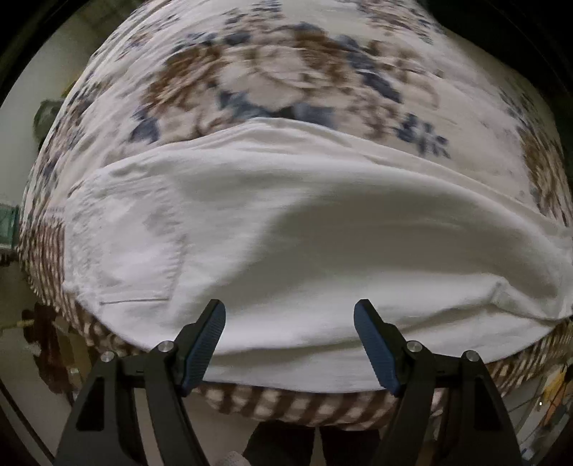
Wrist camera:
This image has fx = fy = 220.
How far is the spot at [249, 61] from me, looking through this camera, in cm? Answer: 22.6
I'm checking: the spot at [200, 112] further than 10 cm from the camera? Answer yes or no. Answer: yes
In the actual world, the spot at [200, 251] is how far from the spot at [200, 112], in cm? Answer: 17.7
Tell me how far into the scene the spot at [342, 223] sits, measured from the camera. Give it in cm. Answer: 19.2
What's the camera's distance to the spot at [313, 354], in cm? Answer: 17.8
